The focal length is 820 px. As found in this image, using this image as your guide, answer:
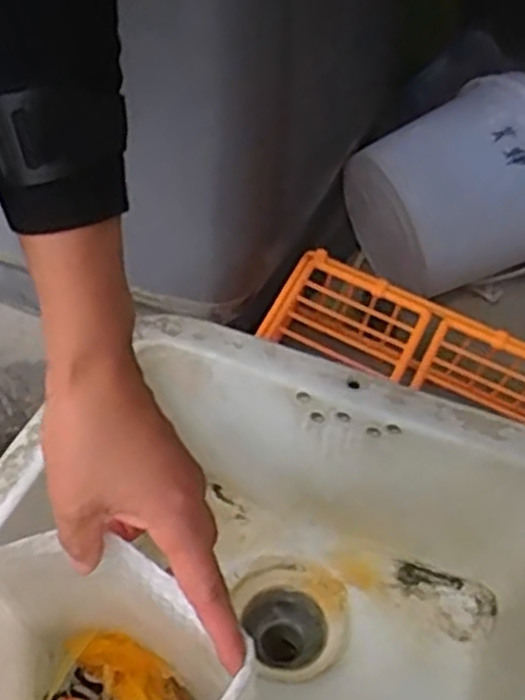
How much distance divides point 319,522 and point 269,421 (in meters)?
0.112

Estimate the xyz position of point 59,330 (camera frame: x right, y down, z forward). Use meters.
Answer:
(-0.087, -0.008, 0.343)

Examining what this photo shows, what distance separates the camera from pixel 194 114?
2.067 feet

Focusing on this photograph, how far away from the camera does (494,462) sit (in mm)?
572

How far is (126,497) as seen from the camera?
1.141 feet

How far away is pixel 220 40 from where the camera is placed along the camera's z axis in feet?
1.978

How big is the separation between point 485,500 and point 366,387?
120mm

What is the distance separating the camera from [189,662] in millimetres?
463

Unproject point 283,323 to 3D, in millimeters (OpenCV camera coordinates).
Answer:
(18, -23, 732)

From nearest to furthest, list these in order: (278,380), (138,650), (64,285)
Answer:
(64,285) < (138,650) < (278,380)

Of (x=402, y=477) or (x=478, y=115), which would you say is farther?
(x=478, y=115)

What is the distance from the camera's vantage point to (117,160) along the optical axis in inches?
13.80

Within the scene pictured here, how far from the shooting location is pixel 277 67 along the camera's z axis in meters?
0.659

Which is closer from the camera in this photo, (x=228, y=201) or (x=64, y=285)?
(x=64, y=285)

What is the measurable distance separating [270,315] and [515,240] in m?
0.268

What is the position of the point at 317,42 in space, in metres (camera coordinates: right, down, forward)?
(0.045, -0.260, 0.716)

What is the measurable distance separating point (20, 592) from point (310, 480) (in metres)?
0.278

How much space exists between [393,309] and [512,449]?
222 millimetres

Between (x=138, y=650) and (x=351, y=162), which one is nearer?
(x=138, y=650)

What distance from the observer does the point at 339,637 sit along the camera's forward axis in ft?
2.161

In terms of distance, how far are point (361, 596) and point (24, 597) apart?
0.310 m

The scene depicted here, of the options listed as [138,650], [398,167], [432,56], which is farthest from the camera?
[432,56]

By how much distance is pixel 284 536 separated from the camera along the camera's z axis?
70.0 cm
